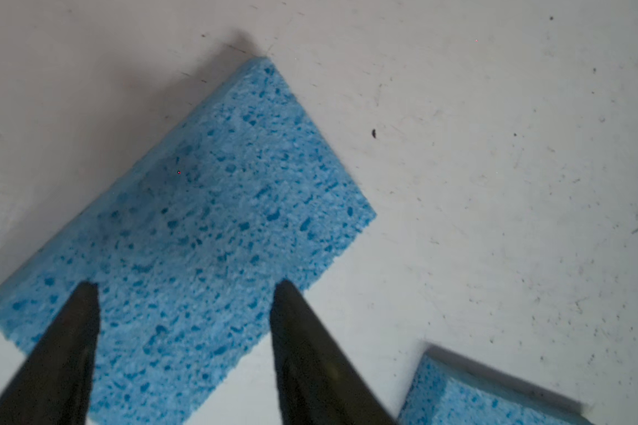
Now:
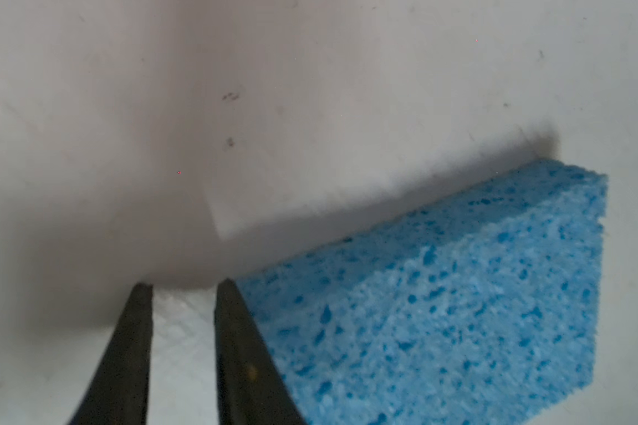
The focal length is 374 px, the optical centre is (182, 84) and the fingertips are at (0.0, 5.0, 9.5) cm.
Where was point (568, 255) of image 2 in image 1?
[270, 132]
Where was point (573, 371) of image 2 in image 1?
[347, 215]
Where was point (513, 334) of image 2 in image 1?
[257, 214]
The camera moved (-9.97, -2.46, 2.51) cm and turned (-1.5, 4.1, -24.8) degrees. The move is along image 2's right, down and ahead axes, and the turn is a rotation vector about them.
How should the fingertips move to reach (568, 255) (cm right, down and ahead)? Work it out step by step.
Same point in image 1: (270, 132)
Lens distortion: small
Without the rotation = (270, 132) rotated by (1.5, -4.1, 24.8) degrees = (217, 148)
Shift in x = 217 - 568 = -351 px
Pixels from centre = 217 - 182 = 35 px
Depth = (focal length × move right - pixels from centre × move ahead) / shift = (374 × (-9.97) - 35 × 2.51) / (-351) = (-3728.78 - 87.85) / (-351) = -3816.63 / (-351) = 10.9 cm
Right of the camera ≈ 11.3 cm
Down from the camera ≈ 4.7 cm
From the fingertips = (right, down, depth) - fingertips = (11.3, 4.7, 10.9) - (0.0, 5.0, 9.5) = (11.3, -0.3, 1.4) cm
Would closing now pinch that exact spot? no
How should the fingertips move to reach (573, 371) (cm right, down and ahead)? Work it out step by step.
Same point in image 1: (347, 215)
Lens distortion: small
Without the rotation = (347, 215) rotated by (1.5, -4.1, 24.8) degrees = (250, 251)
Shift in x = 250 - 573 = -323 px
Pixels from centre = 250 - 182 = 68 px
Depth = (focal length × move right - pixels from centre × move ahead) / shift = (374 × (-9.97) - 68 × 2.51) / (-323) = (-3728.78 - 170.68) / (-323) = -3899.46 / (-323) = 12.1 cm
Right of the camera ≈ 12.7 cm
Down from the camera ≈ 8.7 cm
From the fingertips = (right, down, depth) - fingertips = (12.7, 8.7, 12.1) - (0.0, 5.0, 9.5) = (12.7, 3.7, 2.6) cm
Would closing now pinch that exact spot? no
